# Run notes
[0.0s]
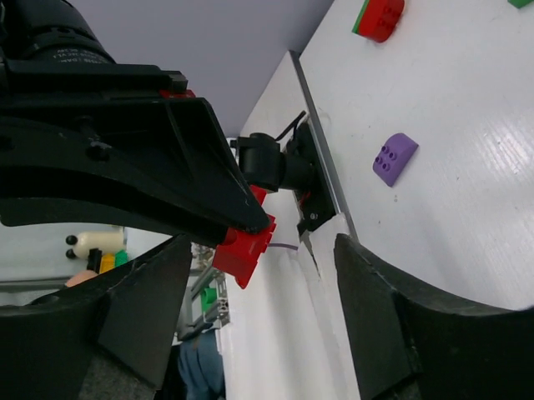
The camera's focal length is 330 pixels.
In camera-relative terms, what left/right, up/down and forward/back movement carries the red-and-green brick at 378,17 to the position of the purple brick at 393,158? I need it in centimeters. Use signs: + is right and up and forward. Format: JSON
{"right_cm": 0.7, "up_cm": -19.2, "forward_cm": -3.3}
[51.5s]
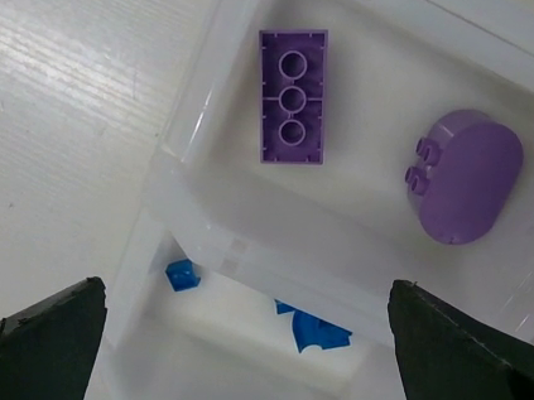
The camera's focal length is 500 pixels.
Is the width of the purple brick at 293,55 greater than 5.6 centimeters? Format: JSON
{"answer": false}
